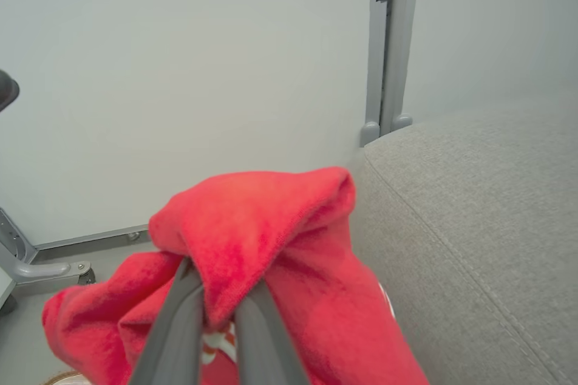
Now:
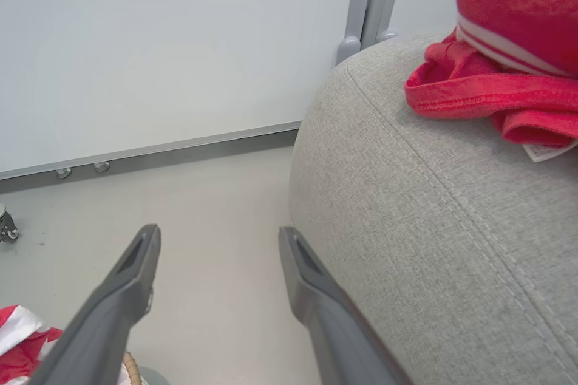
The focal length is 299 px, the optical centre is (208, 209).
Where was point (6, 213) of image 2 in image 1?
[90, 268]
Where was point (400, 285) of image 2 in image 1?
[412, 301]
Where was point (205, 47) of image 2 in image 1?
[253, 136]
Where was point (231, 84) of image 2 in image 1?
[274, 162]
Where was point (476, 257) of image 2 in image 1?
[455, 274]
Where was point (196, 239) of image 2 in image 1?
hidden
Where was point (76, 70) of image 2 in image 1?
[154, 157]
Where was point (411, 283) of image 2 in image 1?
[419, 298]
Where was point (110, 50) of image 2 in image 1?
[181, 142]
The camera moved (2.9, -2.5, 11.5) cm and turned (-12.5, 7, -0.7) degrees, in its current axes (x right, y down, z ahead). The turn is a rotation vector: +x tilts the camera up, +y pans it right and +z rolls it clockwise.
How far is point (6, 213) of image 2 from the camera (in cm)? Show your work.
Match in image 1: (90, 268)
Lens distortion: small
Corrected for the turn = (90, 268) rotated by (12.5, -7, 0.7) degrees = (48, 202)
Parallax in x = 48 - 6 = 42 px
Pixels from centre = 48 - 208 = -160 px
Depth = (focal length × move right - pixels from centre × move ahead) / parallax = (299 × 2.9 - (-160) × 11.5) / 42 = (867.1 - (-1840)) / 42 = 2707.1 / 42 = 64.5 cm
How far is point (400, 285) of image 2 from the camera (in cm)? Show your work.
Match in image 1: (412, 301)
Lens distortion: small
Corrected for the turn = (412, 301) rotated by (12.5, -7, 0.7) degrees = (355, 231)
Parallax in y = 231 - 285 = -54 px
Pixels from centre = 231 - 209 = 22 px
Depth = (focal length × move down - pixels from centre × move ahead) / parallax = (299 × (-2.5) - 22 × 11.5) / (-54) = (-747.5 - 253) / (-54) = -1000.5 / (-54) = 18.5 cm
